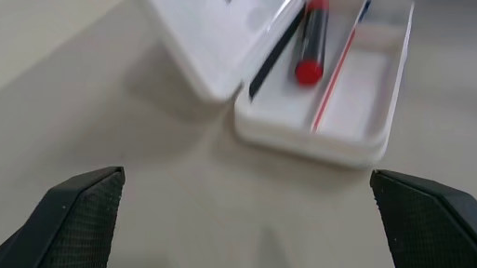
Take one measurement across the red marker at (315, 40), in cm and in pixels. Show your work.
Real span ≈ 1.5 cm
Edges: (302, 40), (325, 41)
Span in pixels = √((325 - 302)² + (41 - 40)²) = 23 px
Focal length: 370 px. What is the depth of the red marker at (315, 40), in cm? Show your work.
Depth = focal length · real span / span in pixels = 370 · 1.5 / 23 = 24.1 cm
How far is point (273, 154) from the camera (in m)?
0.205
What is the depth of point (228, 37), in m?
0.230
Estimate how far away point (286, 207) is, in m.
0.177
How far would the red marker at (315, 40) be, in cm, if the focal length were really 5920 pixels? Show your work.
Depth = focal length · real span / span in pixels = 5920 · 1.5 / 23 = 386.1 cm
